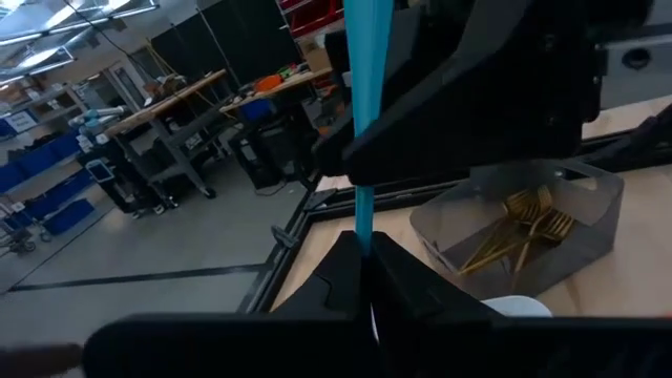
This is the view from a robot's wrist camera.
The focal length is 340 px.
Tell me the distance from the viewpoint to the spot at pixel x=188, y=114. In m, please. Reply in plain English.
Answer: The spot at pixel x=188, y=114 sits about 3.67 m away.
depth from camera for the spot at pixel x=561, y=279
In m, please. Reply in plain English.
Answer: I'd say 0.36 m.
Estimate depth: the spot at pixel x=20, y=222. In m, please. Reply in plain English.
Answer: Roughly 4.27 m from the viewpoint.
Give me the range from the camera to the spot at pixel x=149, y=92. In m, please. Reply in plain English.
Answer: 3.69 m or so.
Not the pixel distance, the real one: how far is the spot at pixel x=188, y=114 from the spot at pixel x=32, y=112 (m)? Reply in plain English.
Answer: roughly 2.58 m
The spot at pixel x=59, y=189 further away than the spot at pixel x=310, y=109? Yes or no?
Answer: Yes.
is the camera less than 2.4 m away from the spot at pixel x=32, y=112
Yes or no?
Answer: No.
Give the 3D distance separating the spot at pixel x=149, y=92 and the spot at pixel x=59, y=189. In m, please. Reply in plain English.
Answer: About 2.10 m.
